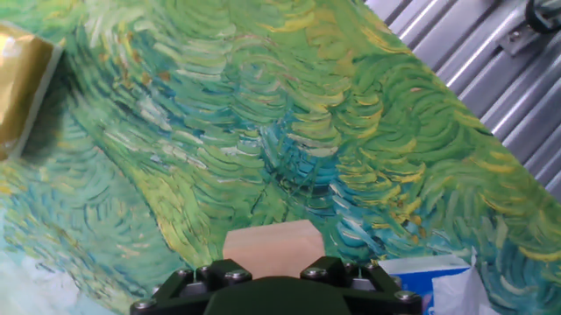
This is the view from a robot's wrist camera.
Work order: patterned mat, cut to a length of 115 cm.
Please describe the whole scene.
A surface with a swirling, painterly pattern in greens, yellows and blues fills most of the view, with a ridged metallic-looking surface at the top right. A gold item sits at the left edge, and a pale pink item and a blue and white item are near the bottom. The dark gripper reaches in from the bottom edge.

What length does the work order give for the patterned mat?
The work order gives a length of 115 cm.

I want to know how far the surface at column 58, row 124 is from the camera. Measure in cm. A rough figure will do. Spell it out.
Forty-five centimetres.

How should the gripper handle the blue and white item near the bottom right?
Grip it gently by its sides, as it may be soft and could crumple.

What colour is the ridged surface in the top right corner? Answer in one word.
Grey

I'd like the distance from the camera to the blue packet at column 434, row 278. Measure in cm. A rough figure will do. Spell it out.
Forty-four centimetres.

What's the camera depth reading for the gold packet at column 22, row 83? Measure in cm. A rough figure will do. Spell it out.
Forty centimetres.

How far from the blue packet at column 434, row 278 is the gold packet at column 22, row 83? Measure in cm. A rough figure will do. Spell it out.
Forty-seven centimetres.

